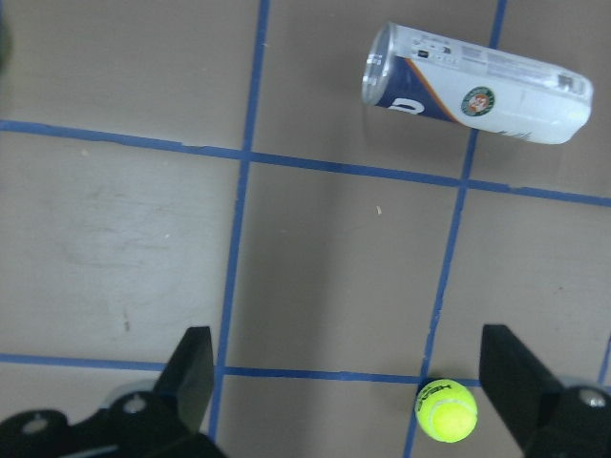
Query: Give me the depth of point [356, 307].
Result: Approximately 50.6 cm.
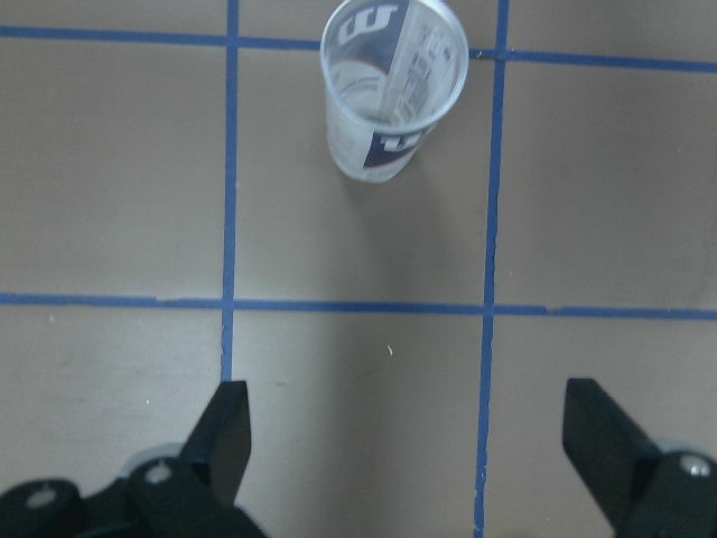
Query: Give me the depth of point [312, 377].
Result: Approximately 48.2 cm.
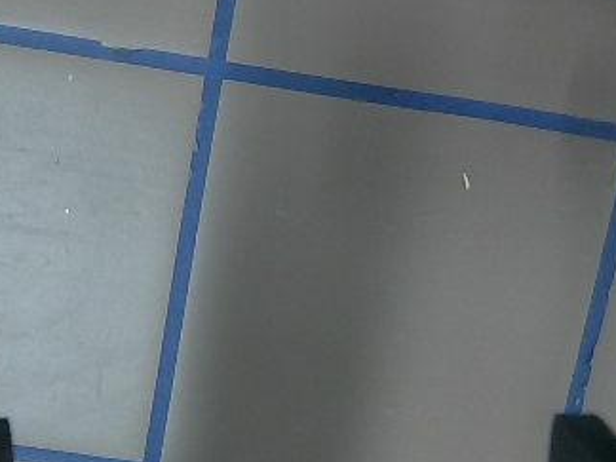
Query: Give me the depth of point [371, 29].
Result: Approximately 49.1 cm.
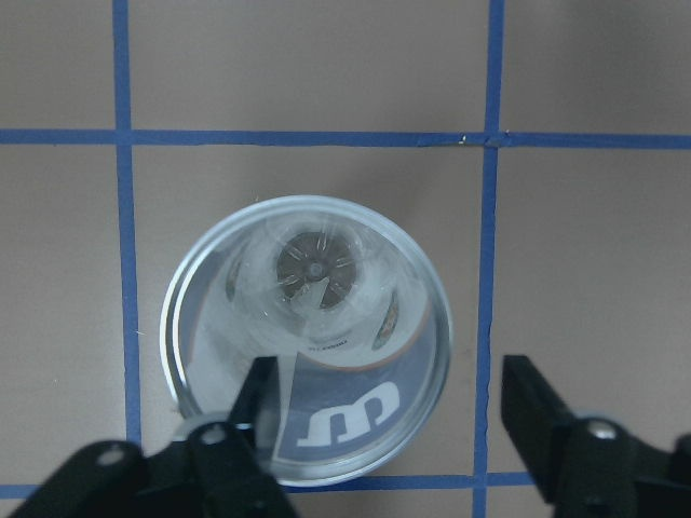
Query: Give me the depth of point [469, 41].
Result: Approximately 33.7 cm.
